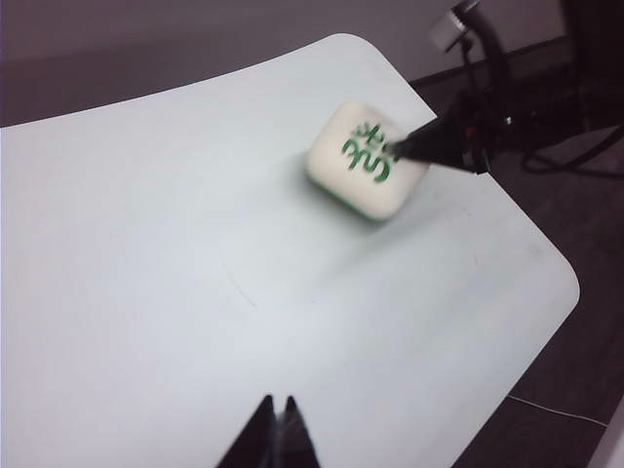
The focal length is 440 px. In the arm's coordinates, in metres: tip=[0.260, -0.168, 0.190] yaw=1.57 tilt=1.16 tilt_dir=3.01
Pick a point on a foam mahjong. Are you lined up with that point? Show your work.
Foam mahjong: pixel (366, 161)
Where the gripper would land, going straight down: below the picture
Gap right in the picture ~ 0.098 m
Gap up in the picture ~ 0.260 m
Picture right, in the arm's axes = (cos(yaw), sin(yaw)) = (cos(1.57), sin(1.57)) = (0.001, 1.000)
Picture up, in the arm's axes = (-sin(yaw), cos(yaw)) = (-1.000, 0.001)
Move = gap right * picture right + gap up * picture up = 0.098 * (0.001, 1.000) + 0.260 * (-1.000, 0.001) = (-0.260, 0.098) m
Goal = tip + move = (0.260, -0.168) + (-0.260, 0.098) = (0.000, -0.070) m
Length of the move = sqrt((-0.260)**2 + 0.098**2) = 0.278 m
Lined up (within 0.02 m)? 0.278 >= 0.02, so no
